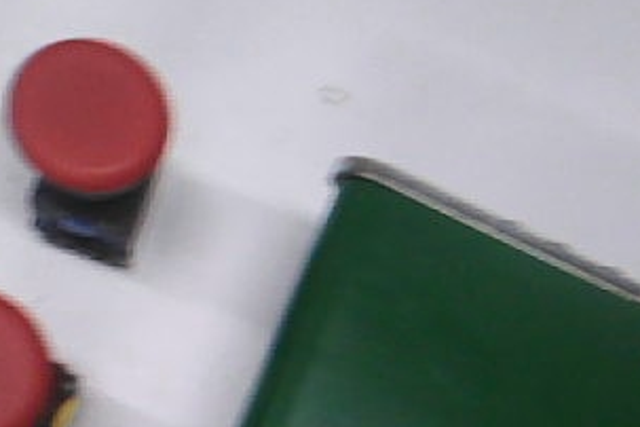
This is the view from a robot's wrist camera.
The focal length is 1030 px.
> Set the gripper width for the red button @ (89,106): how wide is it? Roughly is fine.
Approximately 0.04 m.
